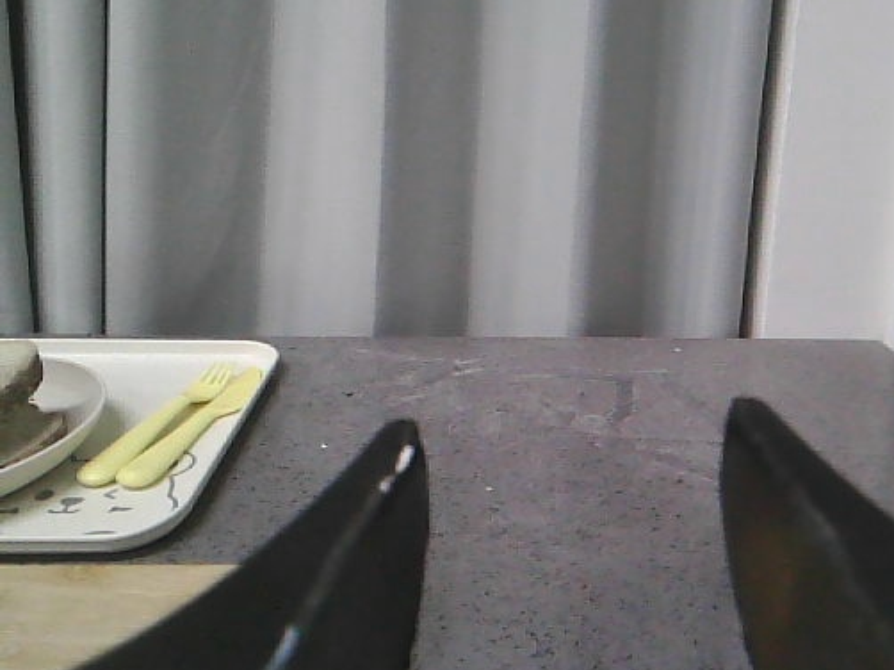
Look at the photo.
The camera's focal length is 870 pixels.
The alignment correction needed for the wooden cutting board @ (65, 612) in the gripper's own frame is 219 millimetres left and 215 millimetres down.
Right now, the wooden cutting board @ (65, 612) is 366 millimetres from the gripper tips.
